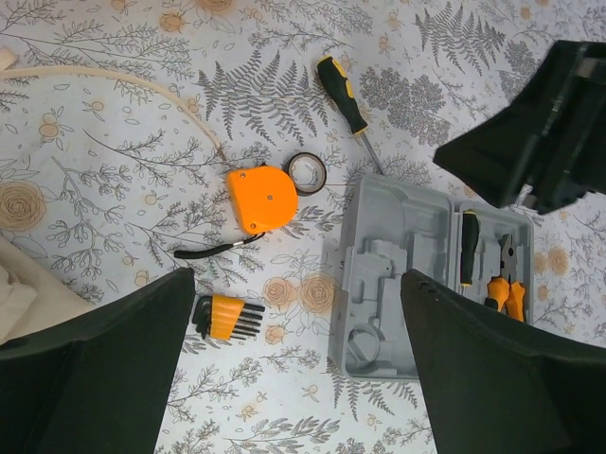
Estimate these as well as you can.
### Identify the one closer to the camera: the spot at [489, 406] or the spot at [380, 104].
The spot at [489, 406].

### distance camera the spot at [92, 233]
Approx. 11.6 inches.

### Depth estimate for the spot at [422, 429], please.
Approx. 15.2 inches.

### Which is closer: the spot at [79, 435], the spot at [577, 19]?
The spot at [79, 435].

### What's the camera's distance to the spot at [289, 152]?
Approx. 14.4 inches.

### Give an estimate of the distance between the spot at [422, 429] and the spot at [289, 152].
Approx. 12.7 inches.

